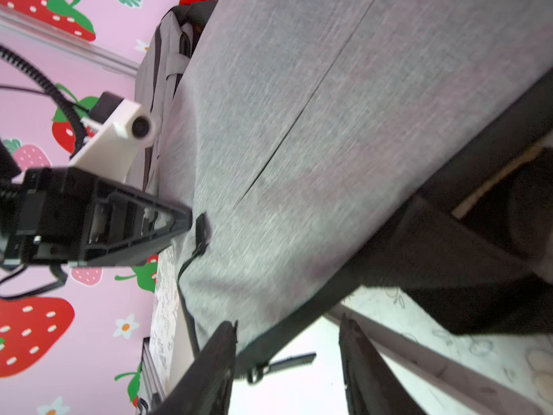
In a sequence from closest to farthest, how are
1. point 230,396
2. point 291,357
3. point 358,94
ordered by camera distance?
point 230,396
point 358,94
point 291,357

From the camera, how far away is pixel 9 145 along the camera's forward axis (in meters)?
0.559

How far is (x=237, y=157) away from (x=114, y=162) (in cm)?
11.9

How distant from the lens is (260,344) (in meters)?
0.124

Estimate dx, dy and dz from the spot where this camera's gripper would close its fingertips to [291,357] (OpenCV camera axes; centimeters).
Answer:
(0.7, 5.6, 8.1)

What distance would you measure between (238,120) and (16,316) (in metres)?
0.759

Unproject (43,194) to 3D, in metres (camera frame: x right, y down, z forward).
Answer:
(-0.158, -0.008, 0.165)

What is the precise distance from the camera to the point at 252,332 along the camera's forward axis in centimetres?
13.0

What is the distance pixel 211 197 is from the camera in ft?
0.573

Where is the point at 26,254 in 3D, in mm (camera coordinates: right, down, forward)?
(-168, 29, 164)

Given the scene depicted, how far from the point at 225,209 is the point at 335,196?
0.271ft

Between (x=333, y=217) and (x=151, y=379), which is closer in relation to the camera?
(x=333, y=217)

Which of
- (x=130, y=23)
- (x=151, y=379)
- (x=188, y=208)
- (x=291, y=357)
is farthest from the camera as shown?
(x=151, y=379)

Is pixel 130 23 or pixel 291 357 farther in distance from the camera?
pixel 130 23

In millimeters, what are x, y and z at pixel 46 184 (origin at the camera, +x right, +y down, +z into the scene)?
(-163, -15, 172)

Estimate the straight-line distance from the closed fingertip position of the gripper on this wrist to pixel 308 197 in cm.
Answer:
5.8

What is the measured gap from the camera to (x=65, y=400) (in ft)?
2.022

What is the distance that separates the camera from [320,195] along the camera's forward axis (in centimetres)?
11.0

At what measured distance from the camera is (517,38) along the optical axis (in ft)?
0.228

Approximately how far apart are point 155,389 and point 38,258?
1.739ft

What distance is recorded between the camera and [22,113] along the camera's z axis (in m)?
0.570

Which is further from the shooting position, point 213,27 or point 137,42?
point 137,42

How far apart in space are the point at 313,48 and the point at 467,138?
0.088 m

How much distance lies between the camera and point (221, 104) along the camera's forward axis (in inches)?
6.97

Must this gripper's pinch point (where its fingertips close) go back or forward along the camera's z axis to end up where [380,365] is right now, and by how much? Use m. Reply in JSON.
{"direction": "back", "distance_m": 0.036}

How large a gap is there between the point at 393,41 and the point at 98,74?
81.8cm

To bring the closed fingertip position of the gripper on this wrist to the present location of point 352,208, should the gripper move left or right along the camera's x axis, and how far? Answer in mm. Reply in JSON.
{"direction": "right", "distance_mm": 29}
